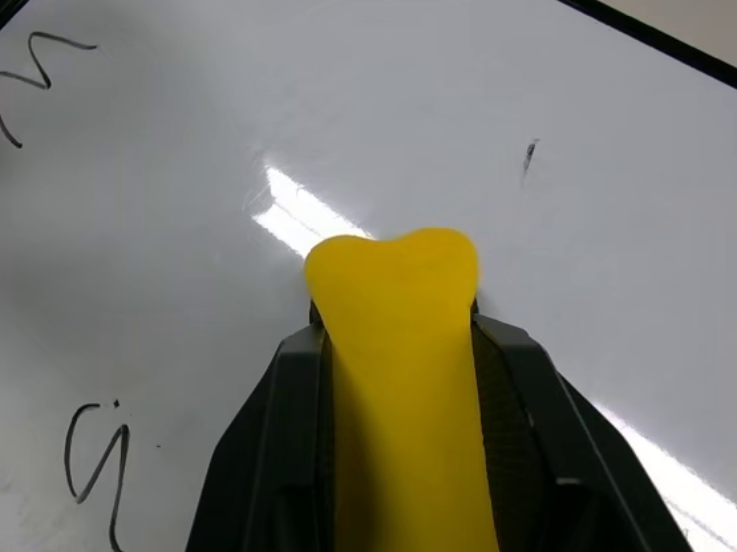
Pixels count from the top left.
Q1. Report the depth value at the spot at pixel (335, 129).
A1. That's 13.5 cm.

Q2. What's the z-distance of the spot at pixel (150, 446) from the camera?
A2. 11.3 cm, roughly.

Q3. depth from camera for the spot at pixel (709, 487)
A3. Somewhere near 10.2 cm.

